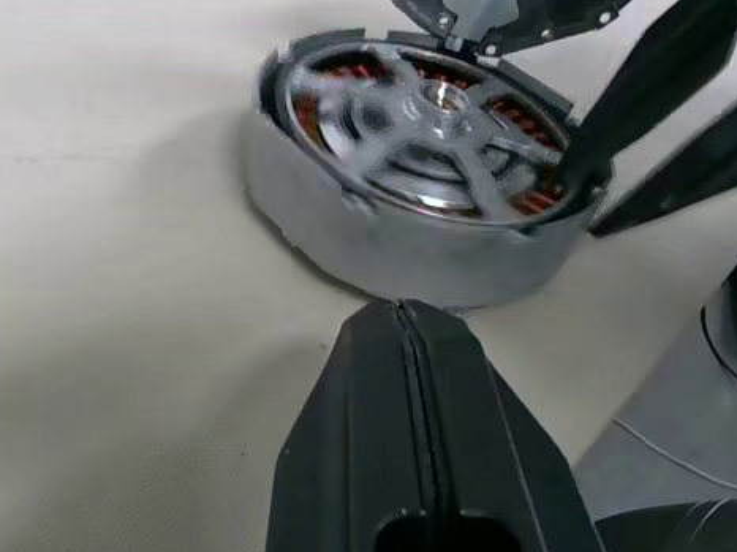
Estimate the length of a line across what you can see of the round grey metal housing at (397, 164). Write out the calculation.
Actual size ~ 8.8 cm
Edge pixels: (251, 117), (585, 226)
Apparent size = sqrt((585 - 251)**2 + (226 - 117)**2) = 351 px
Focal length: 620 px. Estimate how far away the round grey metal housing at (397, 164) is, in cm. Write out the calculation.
Depth = focal length * actual size / apparent size = 620 * 8.8 / 351 = 15.5 cm
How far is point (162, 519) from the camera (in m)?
0.109
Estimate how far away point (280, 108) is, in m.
0.156
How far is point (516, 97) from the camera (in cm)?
18.4
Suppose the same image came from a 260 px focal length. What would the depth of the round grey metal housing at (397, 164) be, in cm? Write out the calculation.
Depth = focal length * actual size / apparent size = 260 * 8.8 / 351 = 6.5 cm
